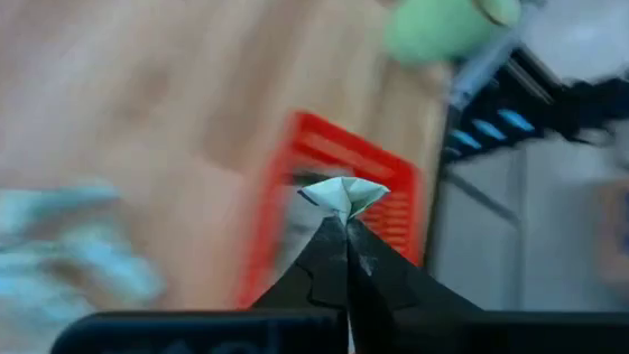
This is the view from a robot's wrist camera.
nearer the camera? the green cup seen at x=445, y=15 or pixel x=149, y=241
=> Pixel x=149, y=241 is closest.
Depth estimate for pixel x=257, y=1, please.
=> Estimated at 30.7 centimeters.
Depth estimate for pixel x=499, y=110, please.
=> 55.3 centimeters or so.
